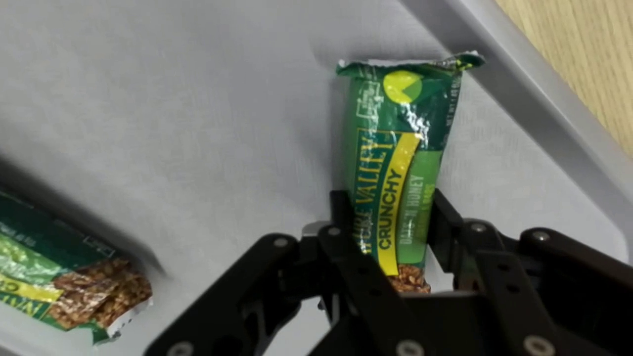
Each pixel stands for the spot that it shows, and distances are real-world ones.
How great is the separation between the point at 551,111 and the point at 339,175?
0.308 feet

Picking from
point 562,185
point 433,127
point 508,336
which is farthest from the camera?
point 562,185

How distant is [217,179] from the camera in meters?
0.17

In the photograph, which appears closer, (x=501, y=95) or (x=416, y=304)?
(x=416, y=304)

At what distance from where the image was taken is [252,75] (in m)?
0.15

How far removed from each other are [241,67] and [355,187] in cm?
6.9

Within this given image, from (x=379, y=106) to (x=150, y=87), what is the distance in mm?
96

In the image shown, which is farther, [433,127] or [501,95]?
[501,95]

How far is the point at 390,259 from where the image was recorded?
6.11 inches

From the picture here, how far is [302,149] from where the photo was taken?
6.55 inches

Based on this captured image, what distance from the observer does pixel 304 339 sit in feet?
0.69

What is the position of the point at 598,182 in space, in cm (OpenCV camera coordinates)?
(13.3, 0.4, 17.3)

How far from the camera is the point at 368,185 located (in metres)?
0.14

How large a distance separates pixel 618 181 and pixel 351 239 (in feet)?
0.45

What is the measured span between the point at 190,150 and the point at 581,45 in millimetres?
180

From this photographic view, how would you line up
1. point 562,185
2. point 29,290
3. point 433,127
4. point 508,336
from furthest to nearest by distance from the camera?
point 562,185
point 29,290
point 433,127
point 508,336

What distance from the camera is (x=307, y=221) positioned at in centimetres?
18.0

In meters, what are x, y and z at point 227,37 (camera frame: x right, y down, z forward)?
(-0.037, -0.055, 0.147)

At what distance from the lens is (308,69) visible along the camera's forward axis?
0.15 m

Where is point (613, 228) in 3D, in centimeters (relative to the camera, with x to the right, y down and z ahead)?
(15.6, 2.9, 19.2)

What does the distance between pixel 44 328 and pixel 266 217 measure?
13.9 centimetres

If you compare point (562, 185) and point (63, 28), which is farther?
point (562, 185)

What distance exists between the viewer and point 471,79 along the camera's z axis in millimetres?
159
